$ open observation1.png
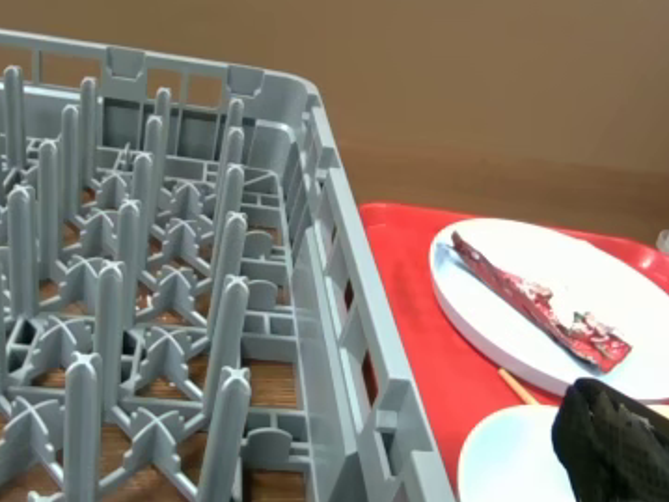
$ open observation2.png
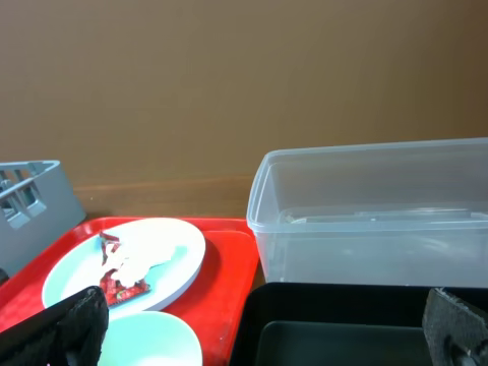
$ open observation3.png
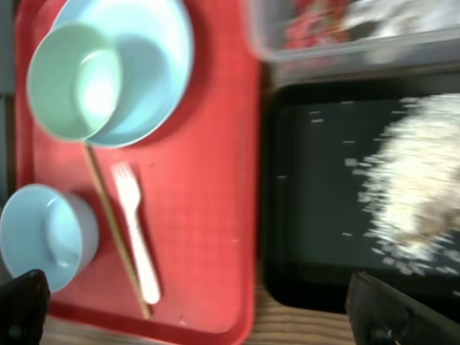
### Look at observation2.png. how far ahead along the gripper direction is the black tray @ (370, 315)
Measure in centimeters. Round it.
approx. 15 cm

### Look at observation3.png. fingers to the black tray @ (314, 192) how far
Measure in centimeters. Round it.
approx. 22 cm

